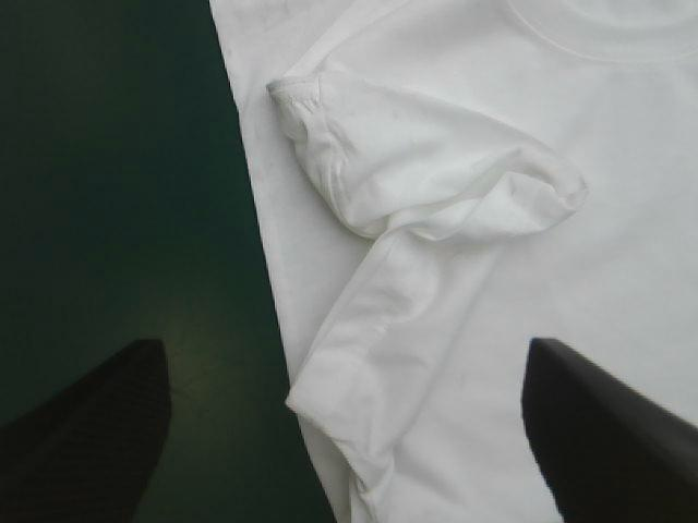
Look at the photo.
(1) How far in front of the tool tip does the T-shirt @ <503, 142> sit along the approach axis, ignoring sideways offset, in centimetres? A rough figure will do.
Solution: 16 centimetres
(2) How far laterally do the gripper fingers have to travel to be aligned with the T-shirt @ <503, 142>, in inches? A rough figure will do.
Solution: 3 inches to the right
